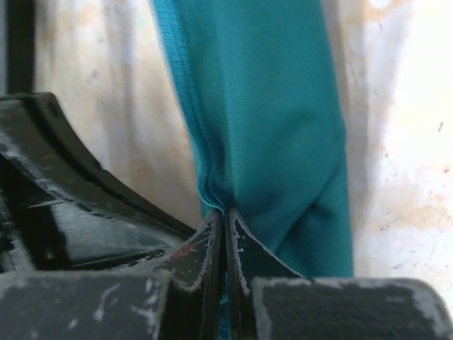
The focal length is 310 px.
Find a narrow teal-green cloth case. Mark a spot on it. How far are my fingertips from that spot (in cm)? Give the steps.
Where the fingertips would meet: at (225, 214), depth ~ 14.9 cm
Narrow teal-green cloth case: at (249, 53), depth ~ 11.7 cm
Forward = object depth - fingertip depth = 11.7 - 14.9 = -3.2 cm
Right of the fingertips ~ 1.0 cm
Down from the fingertips ~ -6.6 cm
Total distance = sqrt(forward**2 + right**2 + down**2) = sqrt((-3.2)**2 + 1.0**2 + (-6.6)**2) = 7.4 cm
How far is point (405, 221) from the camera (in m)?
0.118
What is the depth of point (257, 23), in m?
0.114
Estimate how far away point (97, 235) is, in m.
0.129
